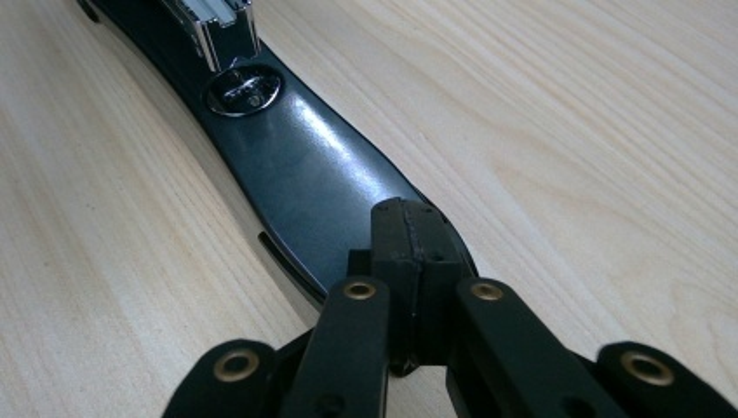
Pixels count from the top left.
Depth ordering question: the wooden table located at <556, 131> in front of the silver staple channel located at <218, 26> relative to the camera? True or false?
False.

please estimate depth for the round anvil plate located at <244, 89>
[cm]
13.5 cm.

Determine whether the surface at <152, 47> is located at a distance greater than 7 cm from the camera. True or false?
True.

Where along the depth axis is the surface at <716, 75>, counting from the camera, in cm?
18.4 cm.

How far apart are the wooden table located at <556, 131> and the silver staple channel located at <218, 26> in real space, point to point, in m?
0.135 m.

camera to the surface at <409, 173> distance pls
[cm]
14.4 cm.

